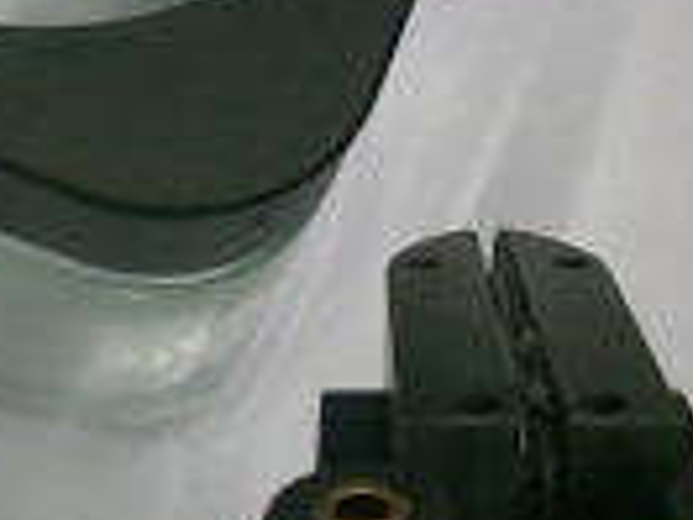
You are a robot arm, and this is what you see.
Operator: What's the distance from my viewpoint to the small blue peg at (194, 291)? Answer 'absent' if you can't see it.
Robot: absent
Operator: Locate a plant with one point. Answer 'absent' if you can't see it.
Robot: absent
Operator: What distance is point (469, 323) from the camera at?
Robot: From where the picture was taken, point (469, 323) is about 8.5 cm away.
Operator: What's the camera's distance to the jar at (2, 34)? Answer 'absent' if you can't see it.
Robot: The jar at (2, 34) lies at roughly 8.4 cm from the camera.
